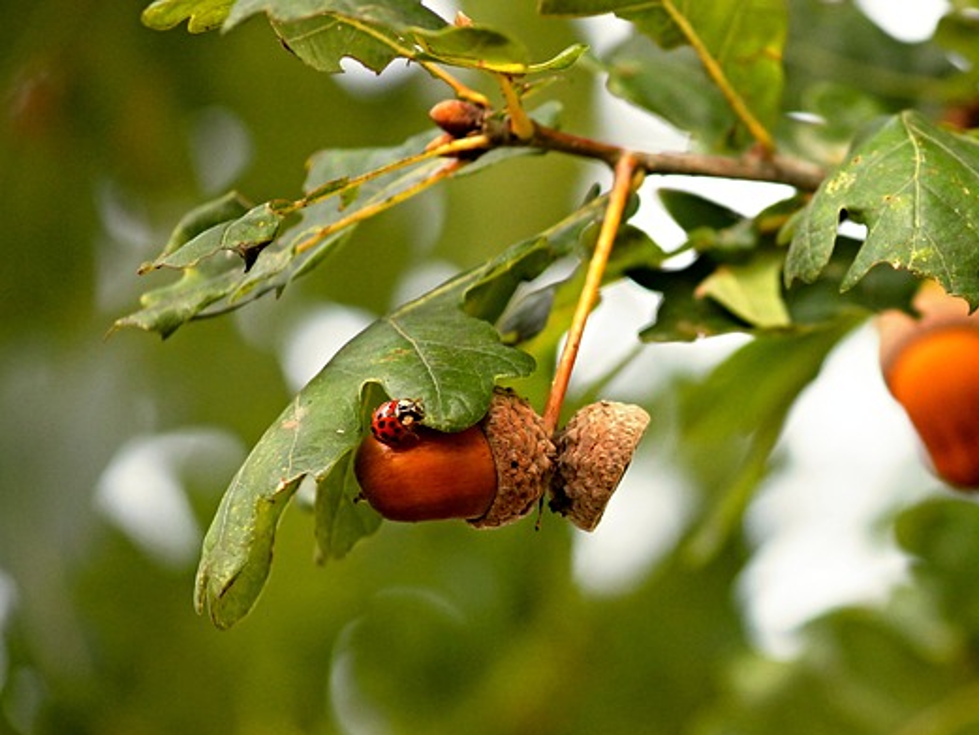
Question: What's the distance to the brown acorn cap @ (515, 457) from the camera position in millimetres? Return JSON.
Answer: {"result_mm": 281}

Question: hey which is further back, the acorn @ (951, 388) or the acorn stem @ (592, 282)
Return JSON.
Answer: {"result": "acorn"}

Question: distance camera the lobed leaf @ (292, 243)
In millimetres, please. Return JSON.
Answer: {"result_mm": 296}

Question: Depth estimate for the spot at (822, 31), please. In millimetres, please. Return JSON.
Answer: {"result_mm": 412}

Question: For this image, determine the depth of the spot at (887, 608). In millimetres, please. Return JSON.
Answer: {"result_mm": 493}

